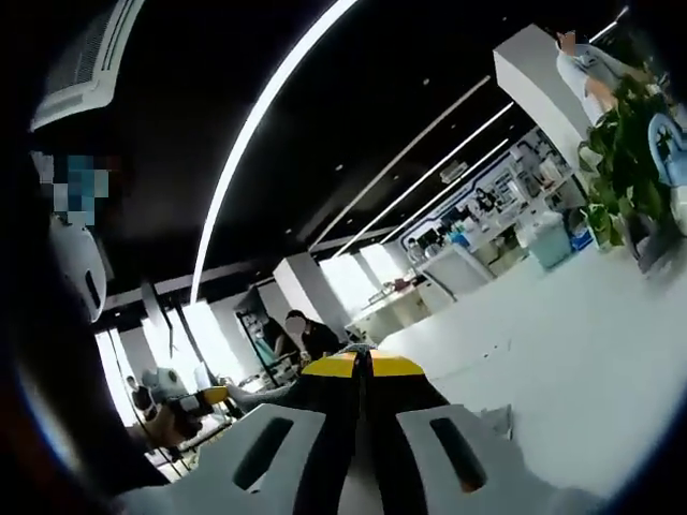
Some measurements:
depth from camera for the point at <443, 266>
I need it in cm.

I'd estimate 123.3 cm.

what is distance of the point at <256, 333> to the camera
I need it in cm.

Depth: 183.8 cm.

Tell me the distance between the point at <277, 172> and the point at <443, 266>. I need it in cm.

Best guess: 233.2 cm.

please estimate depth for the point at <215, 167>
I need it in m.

Looks like 2.017 m.

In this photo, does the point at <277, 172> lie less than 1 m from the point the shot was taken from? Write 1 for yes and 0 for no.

0

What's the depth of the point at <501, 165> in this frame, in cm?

The point at <501, 165> sits about 522.0 cm away.

